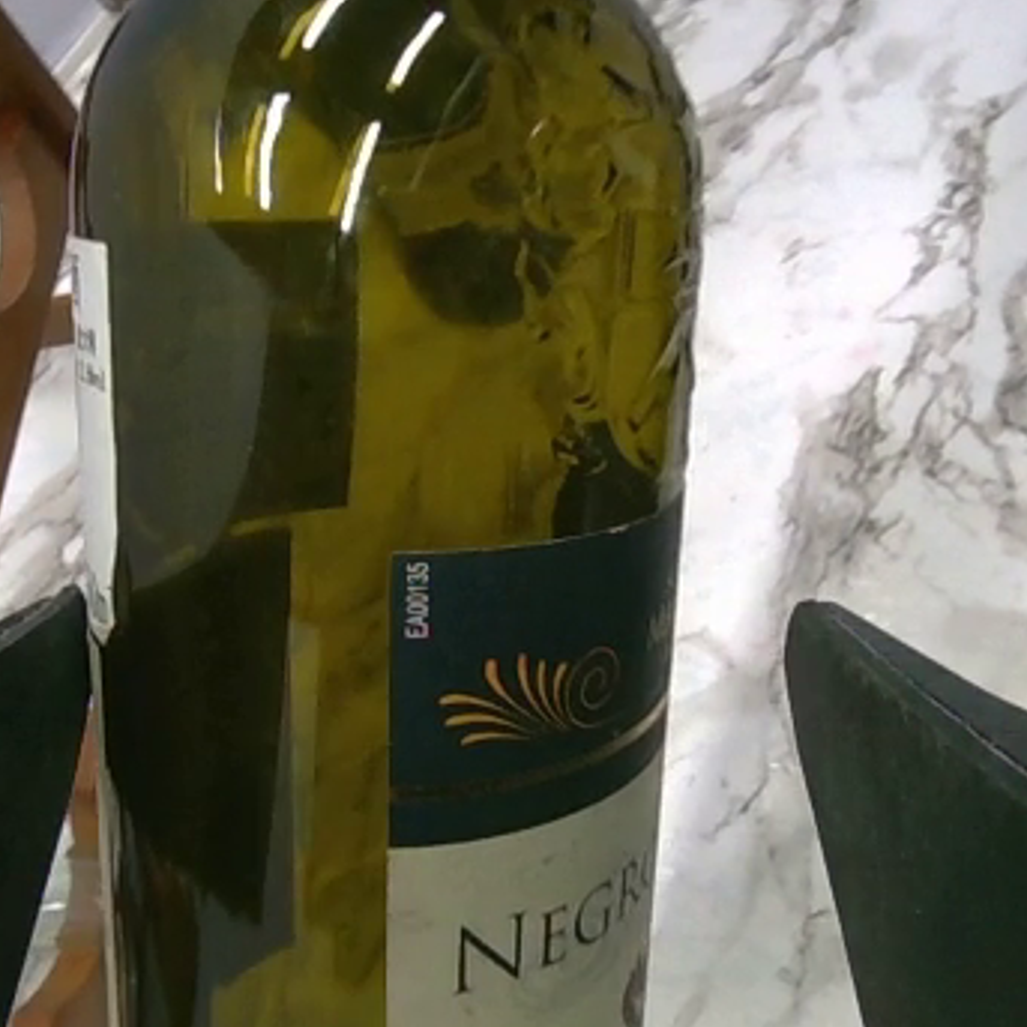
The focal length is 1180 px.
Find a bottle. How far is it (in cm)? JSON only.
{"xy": [393, 175], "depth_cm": 11.0}
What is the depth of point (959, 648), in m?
0.382
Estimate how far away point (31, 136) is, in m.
0.414
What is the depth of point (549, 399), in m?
0.118
